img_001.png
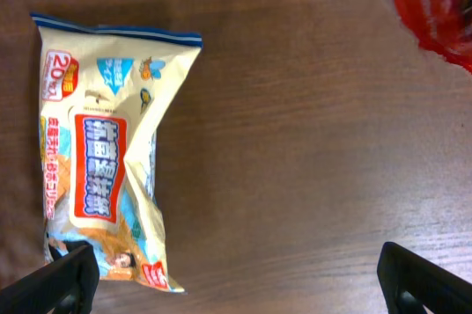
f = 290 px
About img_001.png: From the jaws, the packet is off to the right as seen in the photo.
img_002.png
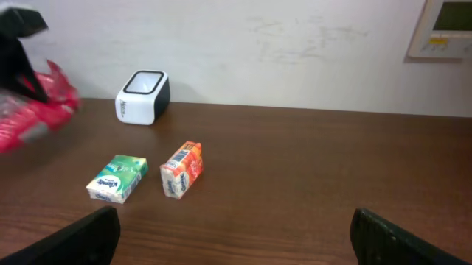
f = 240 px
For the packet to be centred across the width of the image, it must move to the right.
